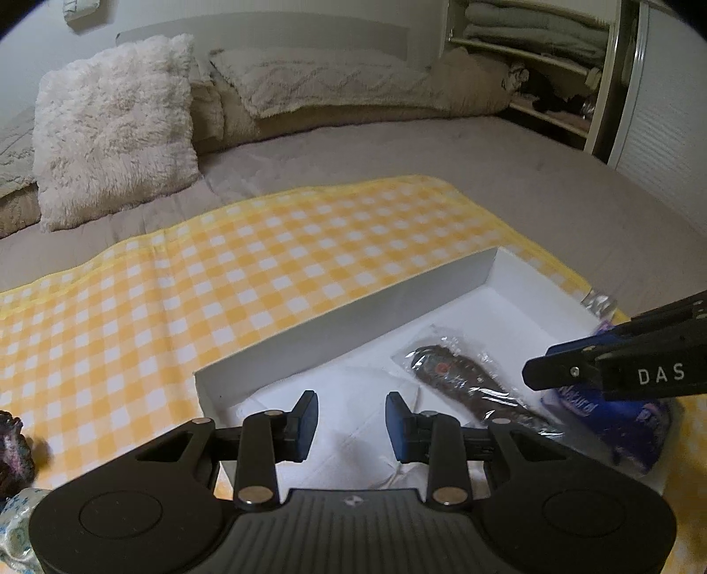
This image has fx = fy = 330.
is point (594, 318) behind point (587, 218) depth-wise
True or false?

False.

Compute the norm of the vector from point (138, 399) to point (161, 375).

I'd say 31 millimetres.

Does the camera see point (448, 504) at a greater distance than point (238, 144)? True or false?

False.

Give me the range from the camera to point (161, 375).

Depth: 252 millimetres.

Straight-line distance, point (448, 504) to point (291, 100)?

Just about 877 millimetres.

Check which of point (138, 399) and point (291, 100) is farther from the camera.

Looks like point (291, 100).

